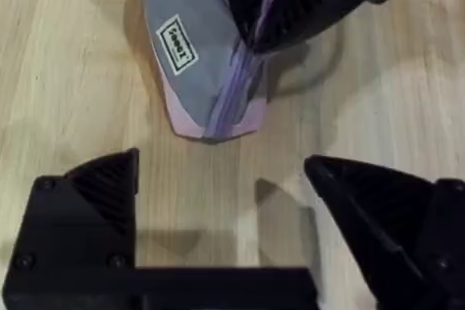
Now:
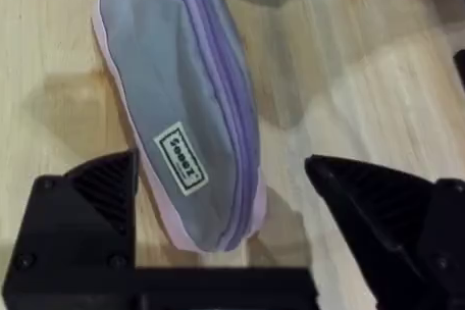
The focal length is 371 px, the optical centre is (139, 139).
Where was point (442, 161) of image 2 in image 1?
[455, 90]
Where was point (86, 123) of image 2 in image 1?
[122, 19]
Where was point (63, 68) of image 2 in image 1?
out of view
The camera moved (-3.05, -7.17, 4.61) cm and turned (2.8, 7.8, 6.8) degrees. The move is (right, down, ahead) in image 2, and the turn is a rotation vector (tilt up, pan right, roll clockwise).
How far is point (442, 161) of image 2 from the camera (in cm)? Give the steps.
Same point in image 1: (455, 90)
Lens distortion: small
Corrected for the turn = (455, 90) rotated by (-2.8, -7.8, -6.8) degrees = (369, 82)
Shift in y = 82 - 161 = -79 px
Pixels from centre = 82 - 139 = -57 px
Depth = (focal length * move down - pixels from centre * move ahead) / shift = (371 * (-7.17) - (-57) * 4.61) / (-79) = (-2660.07 - (-262.77)) / (-79) = -2397.3 / (-79) = 30.3 cm
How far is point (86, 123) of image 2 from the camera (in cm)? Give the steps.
Same point in image 1: (122, 19)
Lens distortion: small
Corrected for the turn = (122, 19) rotated by (-2.8, -7.8, -6.8) degrees = (58, 43)
Shift in y = 43 - 123 = -80 px
Pixels from centre = 43 - 139 = -96 px
Depth = (focal length * move down - pixels from centre * move ahead) / shift = (371 * (-7.17) - (-96) * 4.61) / (-80) = (-2660.07 - (-442.56)) / (-80) = -2217.51 / (-80) = 27.7 cm
